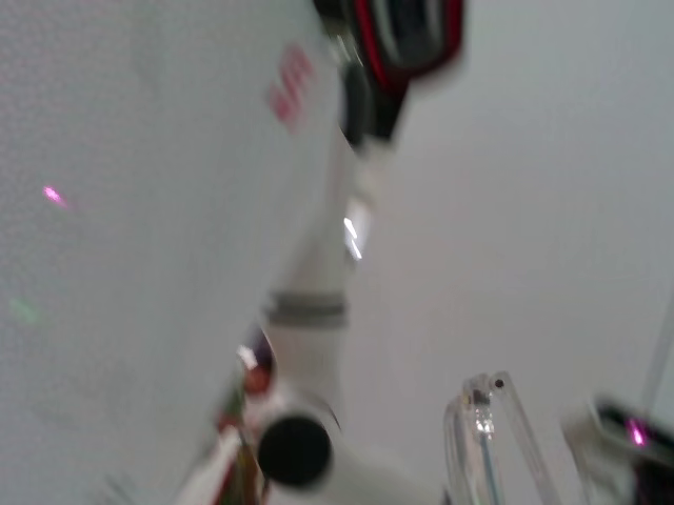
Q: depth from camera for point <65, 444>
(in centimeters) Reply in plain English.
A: Around 19.9 cm.
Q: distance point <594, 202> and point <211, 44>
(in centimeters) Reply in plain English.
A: approx 69.6 cm
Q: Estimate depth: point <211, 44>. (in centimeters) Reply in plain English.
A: It's 19.7 cm away.
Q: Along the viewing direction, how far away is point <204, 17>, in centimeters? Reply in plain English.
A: 19.0 cm.
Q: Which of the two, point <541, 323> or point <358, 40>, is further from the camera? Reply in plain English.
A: Point <541, 323> sits farther back.
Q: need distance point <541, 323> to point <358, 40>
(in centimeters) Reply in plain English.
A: About 58.9 cm apart.
